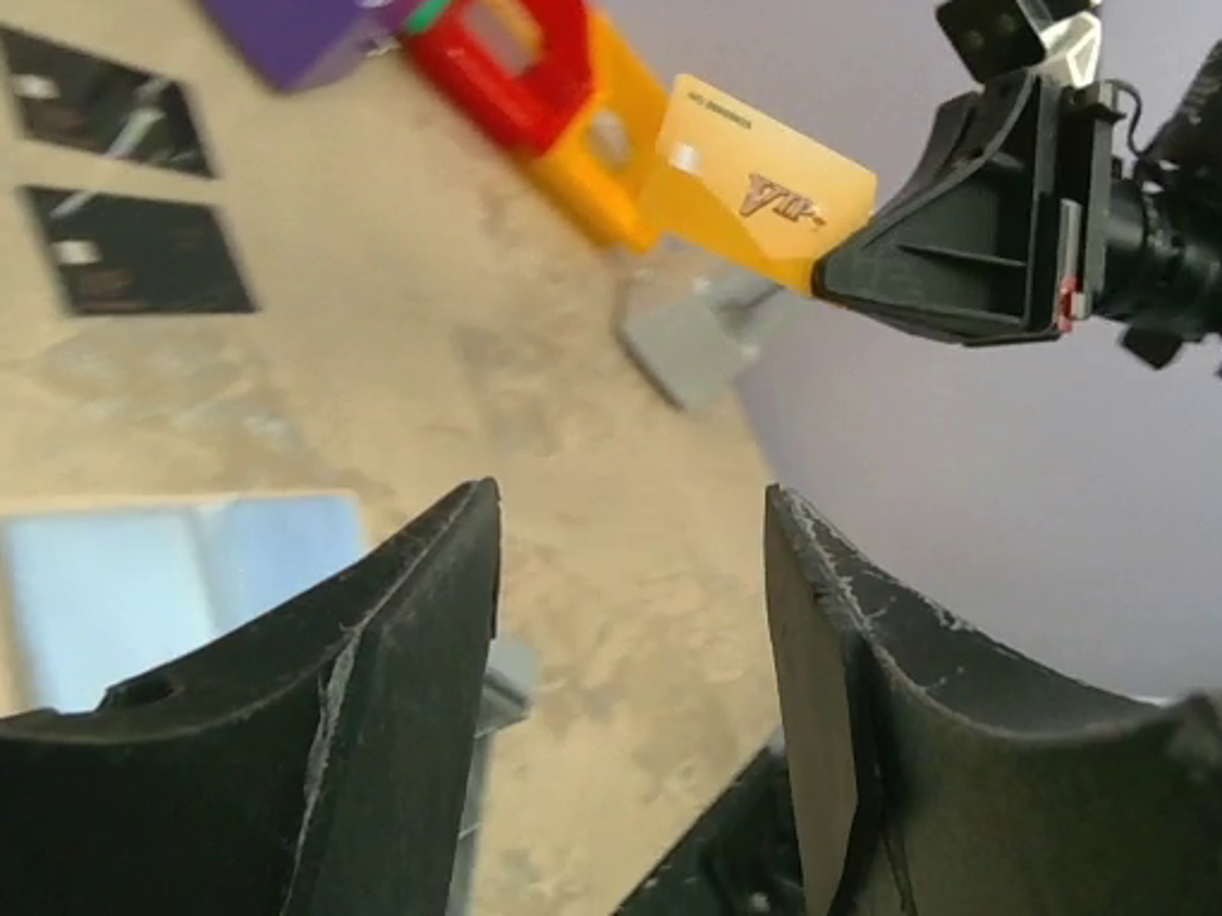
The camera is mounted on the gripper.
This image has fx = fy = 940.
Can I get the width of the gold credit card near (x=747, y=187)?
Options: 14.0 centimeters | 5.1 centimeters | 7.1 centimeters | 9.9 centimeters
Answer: 5.1 centimeters
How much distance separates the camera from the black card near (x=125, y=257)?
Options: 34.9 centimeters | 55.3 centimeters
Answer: 34.9 centimeters
